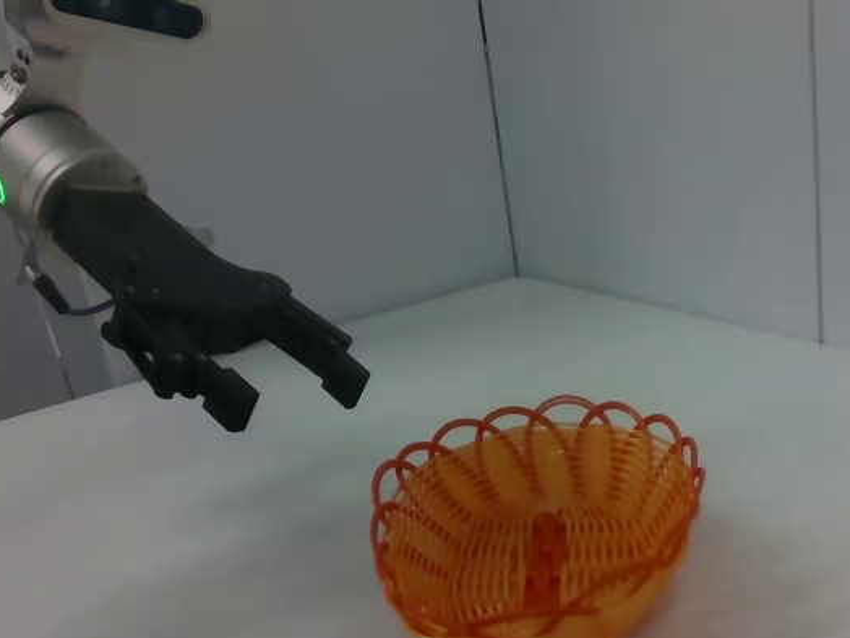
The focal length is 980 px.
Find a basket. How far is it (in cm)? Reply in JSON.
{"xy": [529, 539], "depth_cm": 41.1}
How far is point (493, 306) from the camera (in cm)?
87.8
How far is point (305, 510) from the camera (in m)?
0.523
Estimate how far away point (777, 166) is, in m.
0.621
